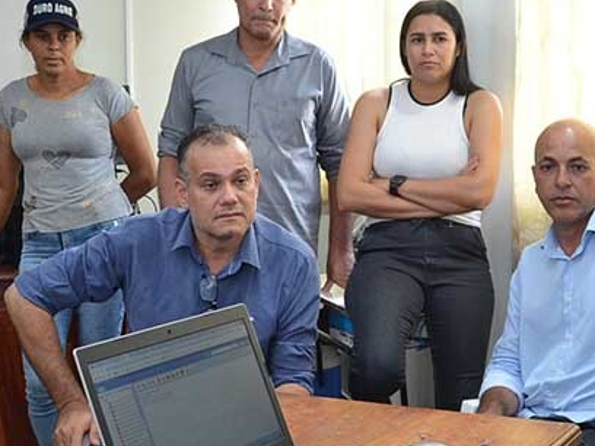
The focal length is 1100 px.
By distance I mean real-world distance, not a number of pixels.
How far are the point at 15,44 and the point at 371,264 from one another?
117 inches

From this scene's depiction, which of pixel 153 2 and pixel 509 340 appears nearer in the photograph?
pixel 509 340

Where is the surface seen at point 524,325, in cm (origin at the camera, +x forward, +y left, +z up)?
(276, -58, -26)

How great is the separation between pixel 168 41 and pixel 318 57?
233 centimetres

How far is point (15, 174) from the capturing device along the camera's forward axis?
12.3ft

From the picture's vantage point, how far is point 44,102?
141 inches

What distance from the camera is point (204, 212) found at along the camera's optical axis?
245 centimetres

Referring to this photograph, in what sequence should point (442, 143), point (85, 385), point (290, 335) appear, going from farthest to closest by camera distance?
1. point (442, 143)
2. point (290, 335)
3. point (85, 385)

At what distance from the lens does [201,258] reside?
252cm

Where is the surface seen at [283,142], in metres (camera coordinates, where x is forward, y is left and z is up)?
(3.39, 0.04, 0.25)

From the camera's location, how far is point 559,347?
270 cm

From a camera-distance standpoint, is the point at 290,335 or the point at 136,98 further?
the point at 136,98

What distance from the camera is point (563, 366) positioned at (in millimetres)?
2681

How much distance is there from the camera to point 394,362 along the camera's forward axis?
119 inches

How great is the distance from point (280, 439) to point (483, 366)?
147cm

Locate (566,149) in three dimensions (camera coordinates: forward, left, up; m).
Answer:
(2.63, -0.65, 0.18)

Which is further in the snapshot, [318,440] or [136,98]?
[136,98]

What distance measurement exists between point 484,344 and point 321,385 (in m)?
0.48

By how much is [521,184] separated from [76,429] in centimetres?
191

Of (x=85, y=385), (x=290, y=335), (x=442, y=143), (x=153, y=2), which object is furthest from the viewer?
(x=153, y=2)

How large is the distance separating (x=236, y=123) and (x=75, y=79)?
1.92 feet

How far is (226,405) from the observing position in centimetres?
172

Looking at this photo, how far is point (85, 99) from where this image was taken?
359 cm
